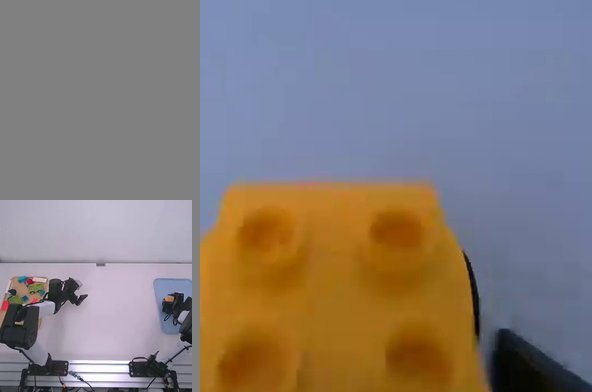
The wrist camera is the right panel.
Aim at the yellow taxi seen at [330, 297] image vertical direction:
Up
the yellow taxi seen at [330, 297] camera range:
7 cm
